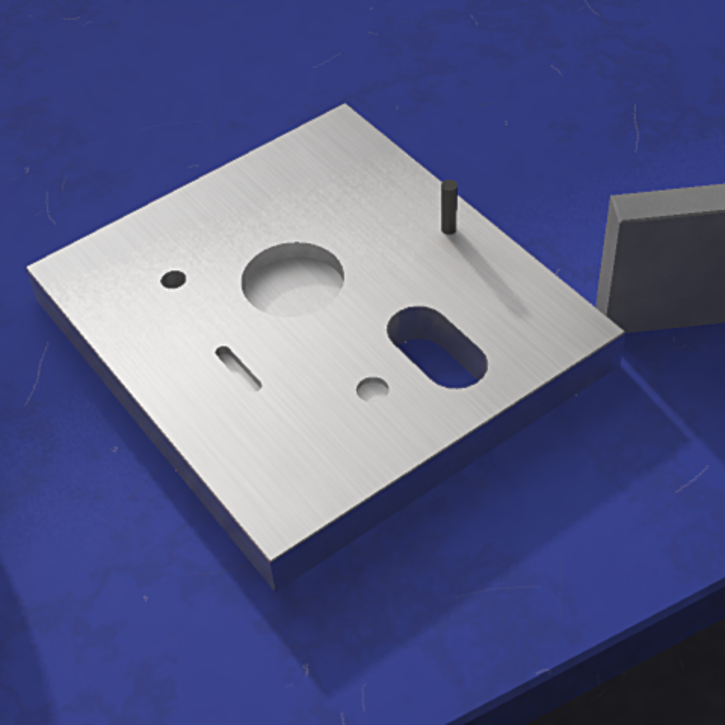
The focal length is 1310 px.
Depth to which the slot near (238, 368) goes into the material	0.2 inches
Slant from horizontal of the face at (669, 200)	0 deg
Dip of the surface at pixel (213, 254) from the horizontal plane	0 deg
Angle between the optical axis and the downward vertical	40 deg
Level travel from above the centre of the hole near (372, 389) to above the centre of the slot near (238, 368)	2.0 inches
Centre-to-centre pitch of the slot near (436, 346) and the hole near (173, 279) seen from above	4.3 inches
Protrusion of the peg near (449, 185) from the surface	0.9 inches
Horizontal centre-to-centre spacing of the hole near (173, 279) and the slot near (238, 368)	2.2 inches
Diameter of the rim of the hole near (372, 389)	0.5 inches
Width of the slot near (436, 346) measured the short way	0.9 inches
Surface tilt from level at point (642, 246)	90 deg
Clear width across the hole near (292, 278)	1.6 inches
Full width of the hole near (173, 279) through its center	0.4 inches
